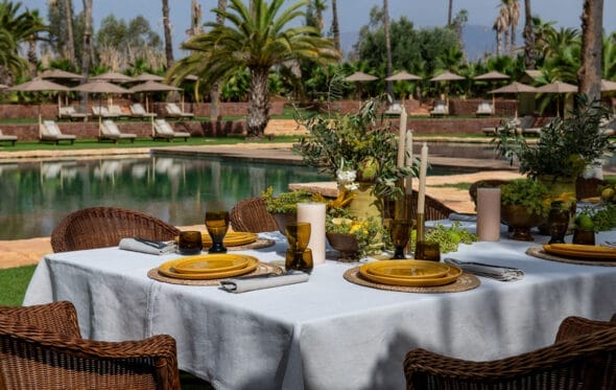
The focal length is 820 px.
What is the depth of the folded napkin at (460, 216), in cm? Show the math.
Endpoints: (448, 216), (476, 218)
True size: about 13.9 cm
Size in the image = sqrt((476 - 448)^2 + (218 - 216)^2) = 28 px
Distance = focal length * true size / size in the image = 820 * 13.9 / 28 = 407.1 cm
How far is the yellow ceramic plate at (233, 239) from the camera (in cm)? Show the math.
Endpoints: (201, 239), (258, 237)
True size: about 23.0 cm
Size in the image = sqrt((258 - 201)^2 + (239 - 237)^2) = 57 px
Distance = focal length * true size / size in the image = 820 * 23.0 / 57 = 330.9 cm
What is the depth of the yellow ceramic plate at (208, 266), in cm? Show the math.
Endpoints: (157, 269), (258, 264)
True size: about 32.5 cm
Size in the image = sqrt((258 - 157)^2 + (269 - 264)^2) = 101 px
Distance = focal length * true size / size in the image = 820 * 32.5 / 101 = 263.9 cm
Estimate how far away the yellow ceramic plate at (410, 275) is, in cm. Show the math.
Endpoints: (358, 273), (462, 273)
True size: about 30.7 cm
Size in the image = 462 - 358 = 104 px
Distance = focal length * true size / size in the image = 820 * 30.7 / 104 = 242.1 cm
